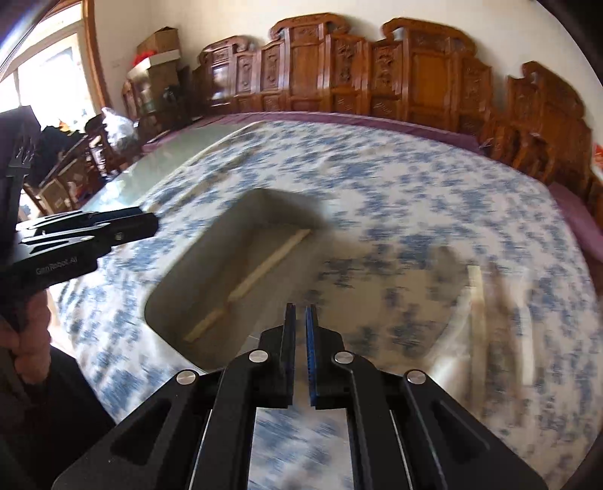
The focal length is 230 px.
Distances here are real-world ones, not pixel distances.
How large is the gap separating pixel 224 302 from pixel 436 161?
50.4cm

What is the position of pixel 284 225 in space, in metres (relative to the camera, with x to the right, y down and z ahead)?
(-0.021, -0.038, 0.305)

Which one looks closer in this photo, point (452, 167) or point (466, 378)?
point (466, 378)

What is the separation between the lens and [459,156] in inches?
17.73

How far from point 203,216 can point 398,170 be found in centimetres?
36.3

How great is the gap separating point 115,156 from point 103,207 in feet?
3.96

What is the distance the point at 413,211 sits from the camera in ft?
1.02

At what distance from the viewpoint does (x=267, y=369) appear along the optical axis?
76 millimetres

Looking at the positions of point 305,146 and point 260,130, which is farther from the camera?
point 260,130

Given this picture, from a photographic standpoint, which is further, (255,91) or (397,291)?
(255,91)

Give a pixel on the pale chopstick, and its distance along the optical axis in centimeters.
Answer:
(260,271), 26.0 centimeters

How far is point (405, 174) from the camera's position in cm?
38.7

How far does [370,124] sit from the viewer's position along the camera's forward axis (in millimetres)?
942

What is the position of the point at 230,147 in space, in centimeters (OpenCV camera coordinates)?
(-18.7, -28.4, 55.5)

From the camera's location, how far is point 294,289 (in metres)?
0.24

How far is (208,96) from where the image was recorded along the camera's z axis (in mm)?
1423

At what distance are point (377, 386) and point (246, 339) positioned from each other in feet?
0.55

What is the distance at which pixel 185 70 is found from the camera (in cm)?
134.4
